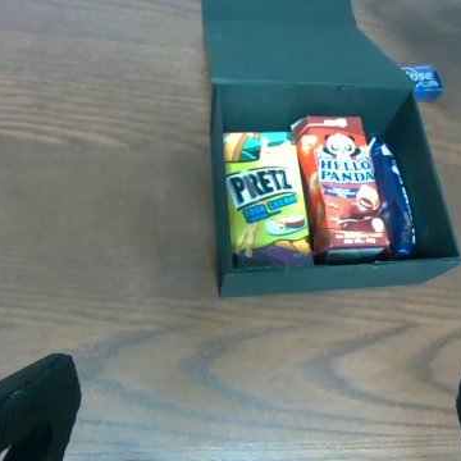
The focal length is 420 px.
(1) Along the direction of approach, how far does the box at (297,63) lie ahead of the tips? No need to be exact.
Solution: 38 cm from the fingertips.
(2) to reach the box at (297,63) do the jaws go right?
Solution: yes
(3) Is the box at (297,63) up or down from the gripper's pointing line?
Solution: Shift up.
